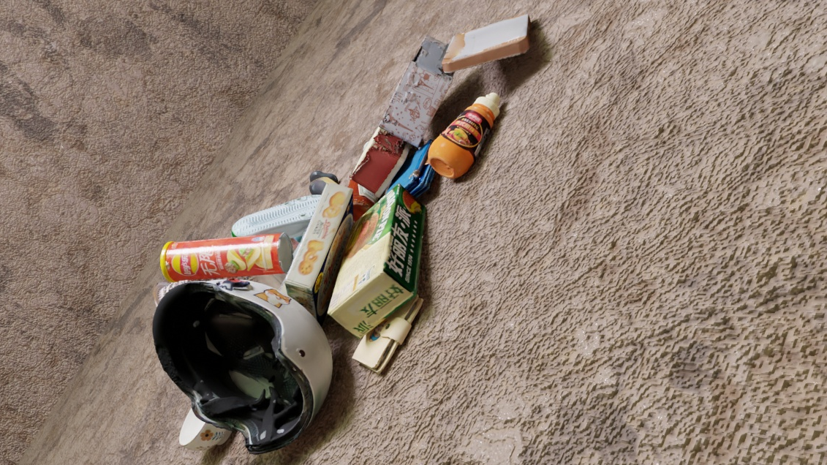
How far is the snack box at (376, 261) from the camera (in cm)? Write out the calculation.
Edges: (402, 186), (356, 337)
True size: about 22.6 cm
Apparent size = sqrt((402 - 356)^2 + (337 - 186)^2) = 158 px
Focal length: about 670 px
Distance from the camera = focal length * true size / apparent size = 670 * 22.6 / 158 = 95.8 cm
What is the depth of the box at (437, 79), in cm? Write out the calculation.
Edges: (389, 133), (525, 14)
True size: about 29.7 cm
Apparent size = sqrt((525 - 389)^2 + (133 - 14)^2) = 181 px
Distance from the camera = focal length * true size / apparent size = 670 * 29.7 / 181 = 109.9 cm
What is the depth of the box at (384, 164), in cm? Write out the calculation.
Edges: (395, 135), (362, 195)
True size: about 11.8 cm
Apparent size = sqrt((395 - 362)^2 + (195 - 135)^2) = 68 px
Distance from the camera = focal length * true size / apparent size = 670 * 11.8 / 68 = 116.3 cm
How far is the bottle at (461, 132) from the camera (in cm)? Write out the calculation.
Edges: (492, 92), (446, 177)
True size: about 14.5 cm
Apparent size = sqrt((492 - 446)^2 + (177 - 92)^2) = 97 px
Distance from the camera = focal length * true size / apparent size = 670 * 14.5 / 97 = 100.2 cm
